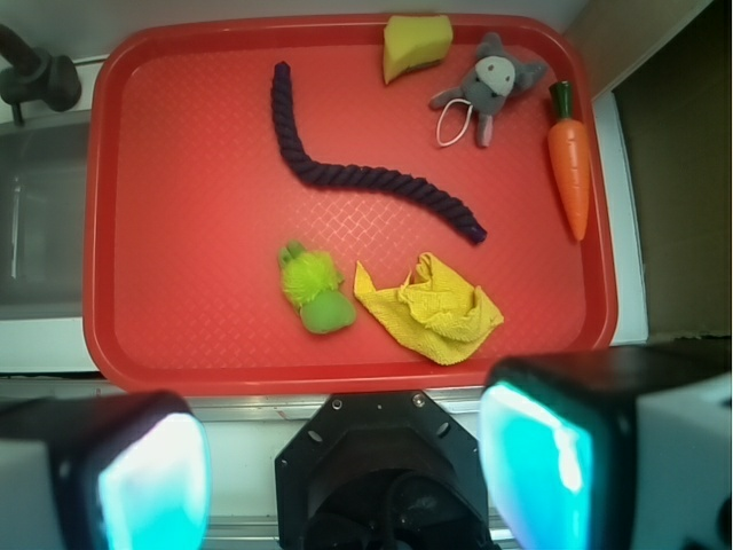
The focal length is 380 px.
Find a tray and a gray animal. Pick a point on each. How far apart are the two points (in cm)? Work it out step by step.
Tray: at (196, 228), depth ≈ 30.2 cm
Gray animal: at (493, 86), depth ≈ 28.5 cm
Difference across the image ≈ 25.9 cm
Depth difference = 30.2 − 28.5 = 1.7 cm
Total distance = √(difference across the image² + depth difference²) = √(25.9² + 1.7²) = 26.0 cm
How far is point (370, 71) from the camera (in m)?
0.32
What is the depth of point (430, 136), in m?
0.31
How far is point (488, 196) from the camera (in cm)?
30.9
